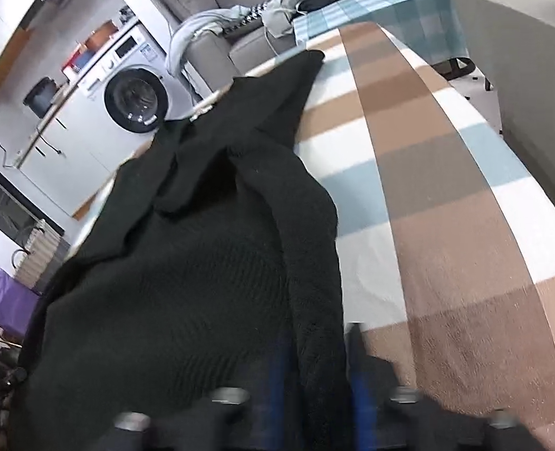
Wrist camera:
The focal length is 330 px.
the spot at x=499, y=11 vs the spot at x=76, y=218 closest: spot at x=499, y=11
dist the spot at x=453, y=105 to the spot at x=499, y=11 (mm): 145
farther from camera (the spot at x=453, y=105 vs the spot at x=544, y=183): spot at x=544, y=183
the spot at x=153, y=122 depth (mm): 2081
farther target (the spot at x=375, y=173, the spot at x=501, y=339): spot at x=375, y=173
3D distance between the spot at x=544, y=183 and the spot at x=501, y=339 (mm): 293
